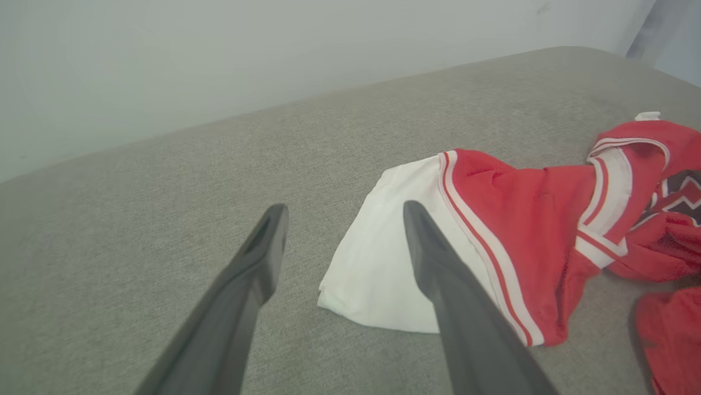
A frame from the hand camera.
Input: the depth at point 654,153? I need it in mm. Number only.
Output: 209
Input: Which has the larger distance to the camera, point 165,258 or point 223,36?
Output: point 223,36
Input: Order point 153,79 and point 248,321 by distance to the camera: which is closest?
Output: point 248,321
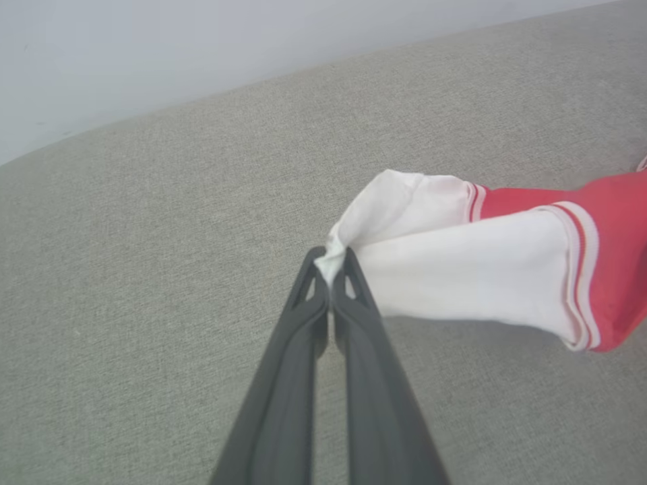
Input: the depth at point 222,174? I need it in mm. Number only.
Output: 295
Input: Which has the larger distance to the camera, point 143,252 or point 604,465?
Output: point 143,252
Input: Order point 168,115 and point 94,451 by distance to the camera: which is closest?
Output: point 94,451
